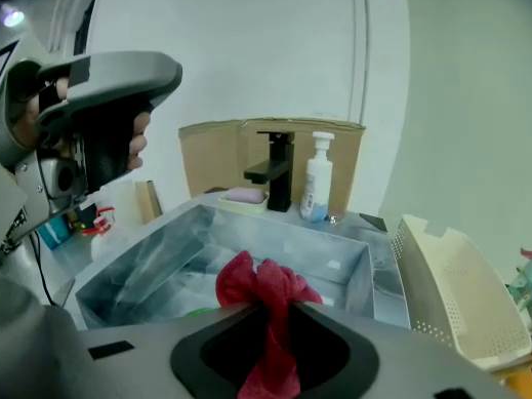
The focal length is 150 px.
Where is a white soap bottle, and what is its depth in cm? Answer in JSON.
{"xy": [319, 168], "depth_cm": 26.0}
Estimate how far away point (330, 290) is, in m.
0.33
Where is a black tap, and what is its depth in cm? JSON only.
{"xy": [276, 169], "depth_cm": 24.2}
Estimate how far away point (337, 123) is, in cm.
30.1
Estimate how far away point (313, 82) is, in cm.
29.7
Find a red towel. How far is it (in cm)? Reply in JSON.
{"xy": [274, 281], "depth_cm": 10.6}
